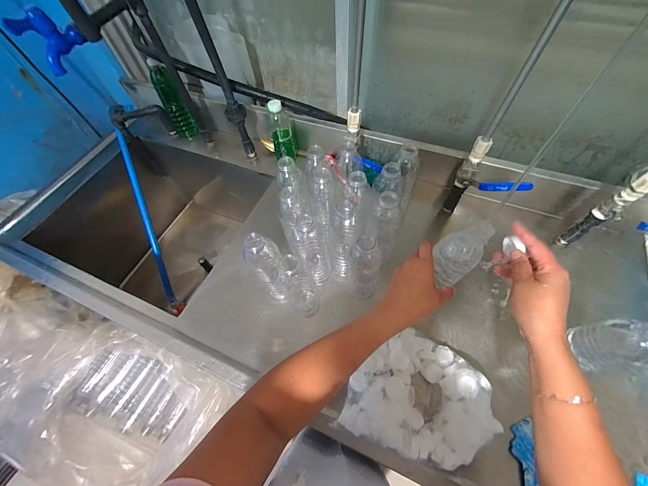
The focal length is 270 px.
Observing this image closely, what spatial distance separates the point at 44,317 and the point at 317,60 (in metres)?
1.148

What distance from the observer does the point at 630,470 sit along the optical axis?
1.322 feet

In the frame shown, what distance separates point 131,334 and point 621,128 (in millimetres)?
1239

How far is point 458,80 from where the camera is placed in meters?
0.590

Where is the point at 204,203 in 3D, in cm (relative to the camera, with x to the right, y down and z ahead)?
(-51.7, -17.1, 117.9)

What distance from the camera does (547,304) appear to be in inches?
12.09

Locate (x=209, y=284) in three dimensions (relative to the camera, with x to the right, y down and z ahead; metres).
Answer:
(-0.253, 0.092, 0.602)

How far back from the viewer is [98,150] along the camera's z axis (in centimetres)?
89.4

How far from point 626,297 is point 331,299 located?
1.940 ft

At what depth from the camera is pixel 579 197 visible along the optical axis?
59.6cm

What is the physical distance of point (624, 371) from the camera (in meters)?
0.470

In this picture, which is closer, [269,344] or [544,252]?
[544,252]

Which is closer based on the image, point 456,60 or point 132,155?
point 456,60

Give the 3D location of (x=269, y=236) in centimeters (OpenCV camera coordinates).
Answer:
(-20.6, -2.4, 102.3)

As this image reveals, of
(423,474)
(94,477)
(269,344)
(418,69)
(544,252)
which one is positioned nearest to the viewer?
(544,252)

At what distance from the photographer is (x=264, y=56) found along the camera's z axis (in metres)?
0.765

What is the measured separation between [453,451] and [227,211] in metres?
1.071

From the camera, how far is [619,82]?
19.52 inches

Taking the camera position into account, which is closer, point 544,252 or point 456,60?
point 544,252

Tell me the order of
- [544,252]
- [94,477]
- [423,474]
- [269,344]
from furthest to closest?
[94,477]
[269,344]
[423,474]
[544,252]

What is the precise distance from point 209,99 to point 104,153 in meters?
0.430

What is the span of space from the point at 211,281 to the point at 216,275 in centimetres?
1.6

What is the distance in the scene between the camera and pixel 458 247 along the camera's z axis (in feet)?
1.224
